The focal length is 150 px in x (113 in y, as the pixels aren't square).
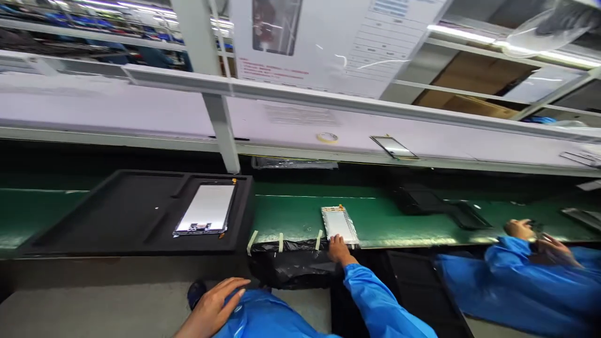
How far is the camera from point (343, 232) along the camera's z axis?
72.0 centimetres

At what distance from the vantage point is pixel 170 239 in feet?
1.23

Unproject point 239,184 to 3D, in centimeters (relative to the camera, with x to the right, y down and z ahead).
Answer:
(-19.7, 8.8, 52.5)

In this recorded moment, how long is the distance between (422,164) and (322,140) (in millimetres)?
447

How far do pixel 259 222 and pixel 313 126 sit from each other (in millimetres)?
701

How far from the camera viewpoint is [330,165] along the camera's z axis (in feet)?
3.39

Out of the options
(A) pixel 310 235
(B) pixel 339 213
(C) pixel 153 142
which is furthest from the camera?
(B) pixel 339 213

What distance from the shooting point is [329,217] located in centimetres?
77.7

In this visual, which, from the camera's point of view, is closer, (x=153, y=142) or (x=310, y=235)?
(x=153, y=142)

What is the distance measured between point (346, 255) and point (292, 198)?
0.43 m

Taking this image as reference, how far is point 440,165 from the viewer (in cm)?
64.1

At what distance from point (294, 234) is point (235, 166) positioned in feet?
1.70

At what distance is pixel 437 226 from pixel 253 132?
4.167 feet

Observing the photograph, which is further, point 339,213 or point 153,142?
point 339,213

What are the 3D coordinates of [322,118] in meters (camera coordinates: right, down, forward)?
(0.155, -0.338, 0.786)

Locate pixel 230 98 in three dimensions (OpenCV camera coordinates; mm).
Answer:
(-274, -384, 629)

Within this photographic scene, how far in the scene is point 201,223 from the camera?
1.35 m

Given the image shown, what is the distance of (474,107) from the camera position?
71.67 inches

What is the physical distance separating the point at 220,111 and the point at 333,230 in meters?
0.79

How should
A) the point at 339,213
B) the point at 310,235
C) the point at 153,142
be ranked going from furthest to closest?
the point at 339,213 > the point at 310,235 > the point at 153,142

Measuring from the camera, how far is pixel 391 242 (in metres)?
0.75

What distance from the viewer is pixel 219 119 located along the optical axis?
0.36 meters

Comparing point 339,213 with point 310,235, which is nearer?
point 310,235
